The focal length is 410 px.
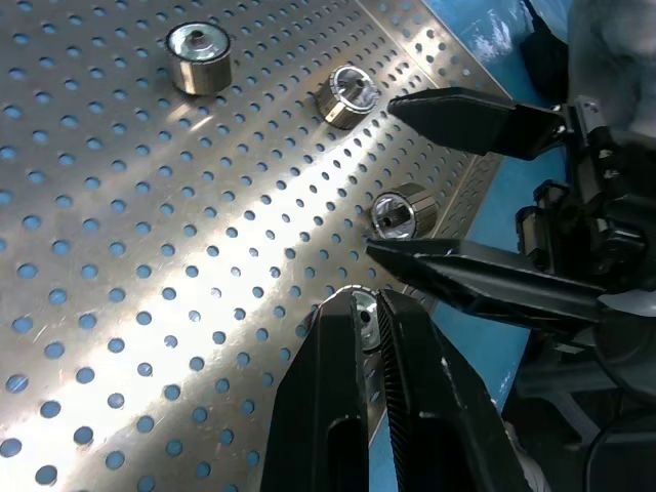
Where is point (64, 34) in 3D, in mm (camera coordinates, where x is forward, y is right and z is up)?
(204, -137, 110)

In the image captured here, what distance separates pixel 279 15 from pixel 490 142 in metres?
0.191

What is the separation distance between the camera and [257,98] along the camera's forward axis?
24.7 cm

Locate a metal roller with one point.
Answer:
(361, 309)

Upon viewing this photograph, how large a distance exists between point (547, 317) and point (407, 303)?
6.4 cm

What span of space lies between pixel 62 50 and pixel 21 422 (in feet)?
0.573

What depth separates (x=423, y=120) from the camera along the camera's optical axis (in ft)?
0.555

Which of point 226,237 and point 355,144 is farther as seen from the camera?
point 355,144

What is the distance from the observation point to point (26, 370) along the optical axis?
5.89 inches

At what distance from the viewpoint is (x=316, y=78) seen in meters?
0.276

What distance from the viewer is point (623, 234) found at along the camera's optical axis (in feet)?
0.401

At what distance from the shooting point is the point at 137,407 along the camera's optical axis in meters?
0.162

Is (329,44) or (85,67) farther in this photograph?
(329,44)

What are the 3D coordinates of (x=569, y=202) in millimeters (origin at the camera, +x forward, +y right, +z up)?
(153, 92, 18)

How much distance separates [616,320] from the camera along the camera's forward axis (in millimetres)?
120

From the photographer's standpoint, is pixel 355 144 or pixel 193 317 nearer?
pixel 193 317

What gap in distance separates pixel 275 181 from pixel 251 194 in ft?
0.058

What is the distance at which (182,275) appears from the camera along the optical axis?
0.618 ft
